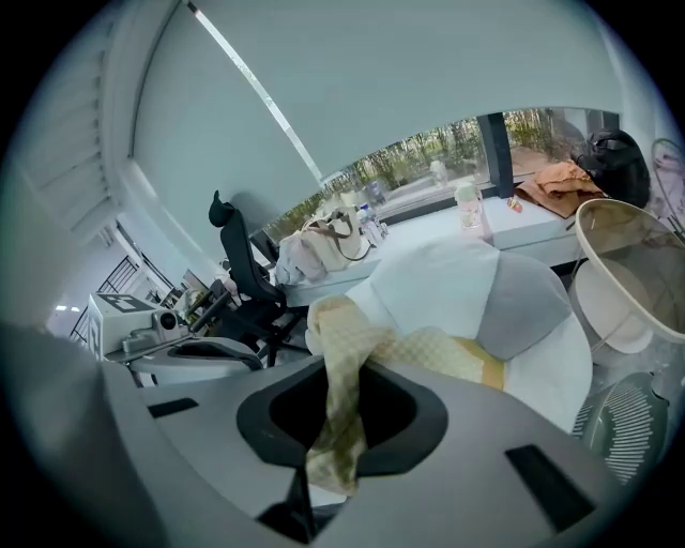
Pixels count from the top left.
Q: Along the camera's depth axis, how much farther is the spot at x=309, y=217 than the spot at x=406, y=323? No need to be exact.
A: 84 centimetres
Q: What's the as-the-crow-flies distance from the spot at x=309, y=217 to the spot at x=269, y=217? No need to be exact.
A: 51 centimetres
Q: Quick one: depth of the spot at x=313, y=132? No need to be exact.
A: 57 centimetres
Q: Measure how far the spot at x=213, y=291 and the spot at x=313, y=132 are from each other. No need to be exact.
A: 149 centimetres
